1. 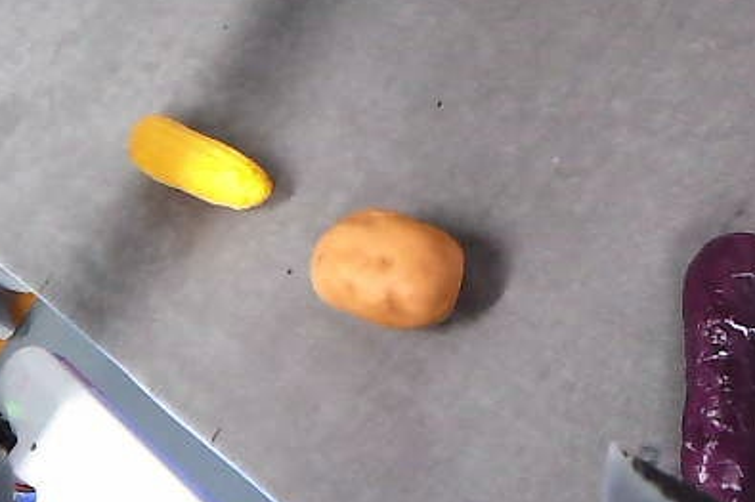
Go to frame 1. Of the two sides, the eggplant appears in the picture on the right.
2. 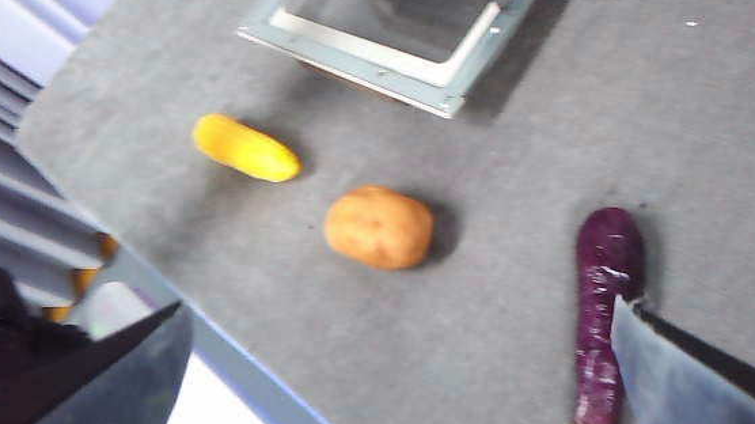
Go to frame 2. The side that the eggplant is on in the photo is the right.
